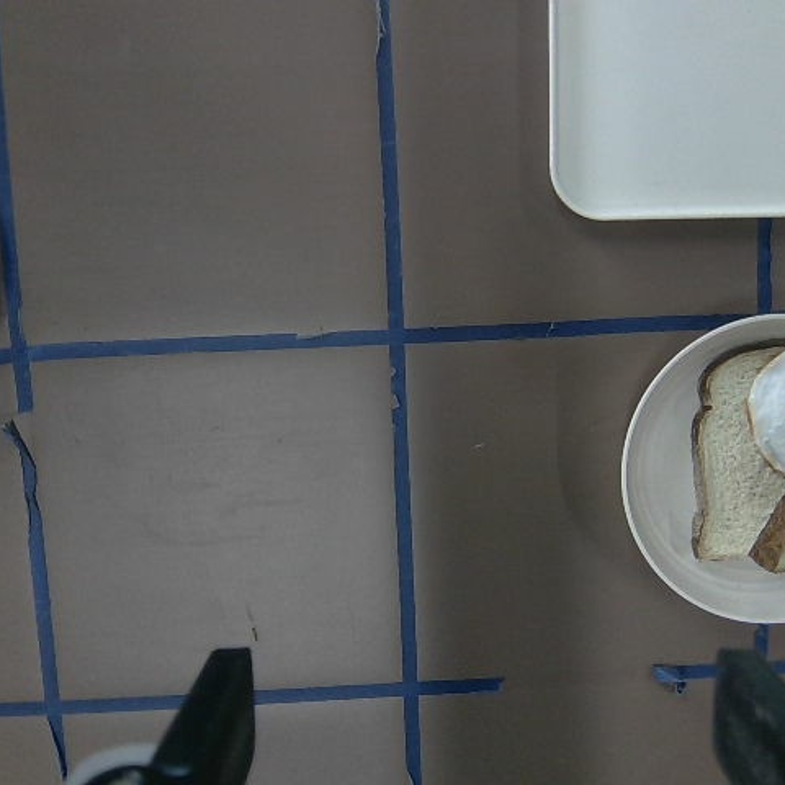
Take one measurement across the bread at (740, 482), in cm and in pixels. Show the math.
Actual span: about 13.2 cm
Endpoints: (740, 352), (740, 556)
Apparent span = 556 - 352 = 204 px
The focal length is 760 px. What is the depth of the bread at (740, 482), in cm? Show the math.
Distance = focal length * actual span / apparent span = 760 * 13.2 / 204 = 49.2 cm
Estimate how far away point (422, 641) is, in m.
0.512
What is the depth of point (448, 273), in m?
0.487
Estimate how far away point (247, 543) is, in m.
0.502
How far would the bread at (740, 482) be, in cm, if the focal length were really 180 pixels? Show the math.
Distance = focal length * actual span / apparent span = 180 * 13.2 / 204 = 11.6 cm
